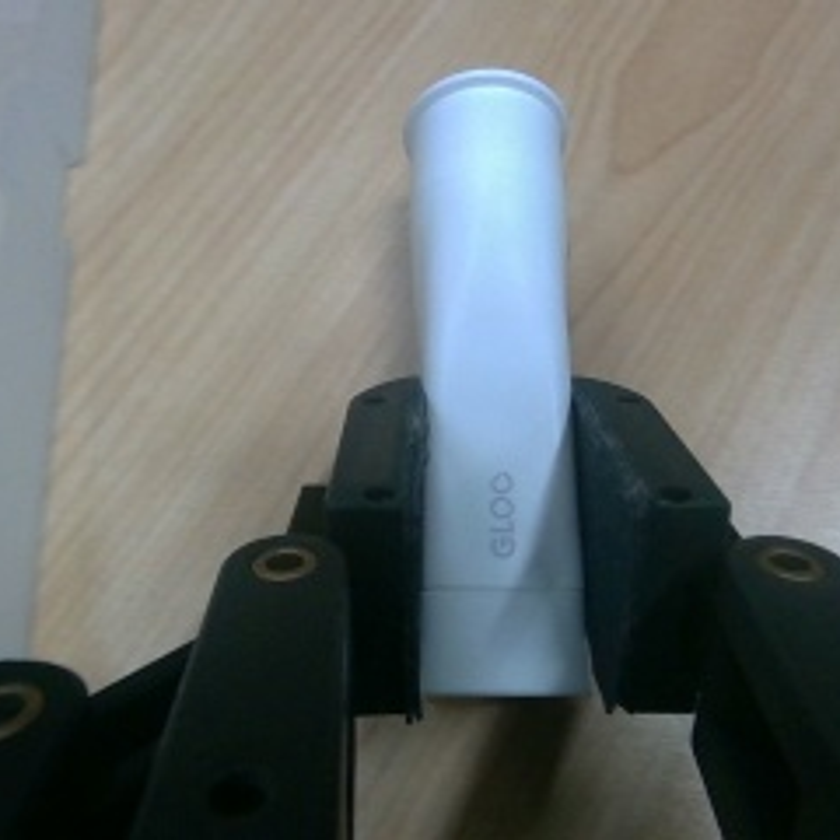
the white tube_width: 0.7 inches
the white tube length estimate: 3.1 inches
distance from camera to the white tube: 3.4 inches
